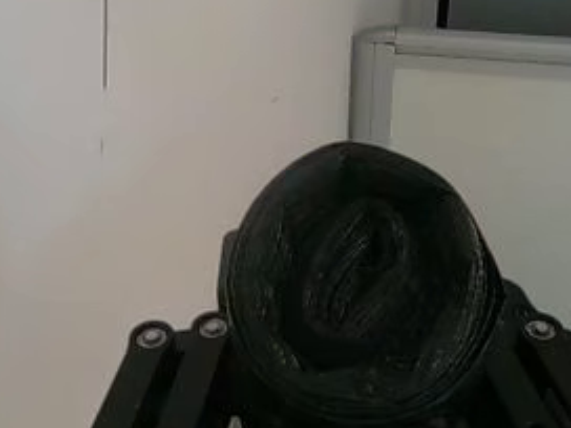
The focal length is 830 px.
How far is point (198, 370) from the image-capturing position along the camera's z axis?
0.151 metres

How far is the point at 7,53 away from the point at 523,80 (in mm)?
771

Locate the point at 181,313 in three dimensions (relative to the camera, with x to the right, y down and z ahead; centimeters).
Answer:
(-6.0, 5.7, 48.6)

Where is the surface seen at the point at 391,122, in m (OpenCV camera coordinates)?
(0.129, -0.111, 0.992)

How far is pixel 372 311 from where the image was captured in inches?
5.17

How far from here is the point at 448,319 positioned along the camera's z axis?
0.420ft

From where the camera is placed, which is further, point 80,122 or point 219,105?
point 219,105

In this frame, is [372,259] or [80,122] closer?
[372,259]

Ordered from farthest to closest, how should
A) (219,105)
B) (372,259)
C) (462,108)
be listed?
(462,108) > (219,105) > (372,259)

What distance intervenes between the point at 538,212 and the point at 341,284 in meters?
0.907

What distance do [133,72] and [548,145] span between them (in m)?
0.702

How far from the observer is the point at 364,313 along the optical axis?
13.1 centimetres

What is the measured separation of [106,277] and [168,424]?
24.6cm

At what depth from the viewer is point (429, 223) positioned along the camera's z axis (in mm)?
134

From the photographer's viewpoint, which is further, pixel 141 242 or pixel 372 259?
pixel 141 242

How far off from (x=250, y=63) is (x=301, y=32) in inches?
5.89

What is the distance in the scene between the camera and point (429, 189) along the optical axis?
13.6 centimetres

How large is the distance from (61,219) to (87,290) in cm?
4.6

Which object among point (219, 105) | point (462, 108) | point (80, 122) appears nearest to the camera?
point (80, 122)

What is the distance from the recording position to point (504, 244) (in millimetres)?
1012

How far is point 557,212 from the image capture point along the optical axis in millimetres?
986

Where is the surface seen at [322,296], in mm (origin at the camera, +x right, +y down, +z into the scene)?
(6, 13, 132)

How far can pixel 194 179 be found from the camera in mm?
475
